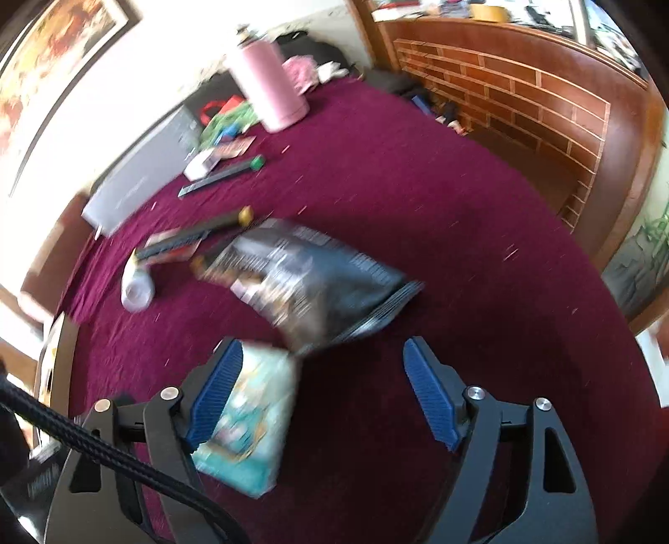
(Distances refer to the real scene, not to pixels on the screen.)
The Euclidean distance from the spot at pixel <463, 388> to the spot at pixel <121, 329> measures 0.326 metres.
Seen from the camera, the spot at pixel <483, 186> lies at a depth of 0.152 metres.
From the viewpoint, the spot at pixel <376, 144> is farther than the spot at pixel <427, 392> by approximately 0.142 metres.
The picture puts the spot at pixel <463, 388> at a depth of 0.071 metres.
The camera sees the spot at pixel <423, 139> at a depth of 0.202 metres.
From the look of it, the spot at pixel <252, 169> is 0.279 metres from the camera.
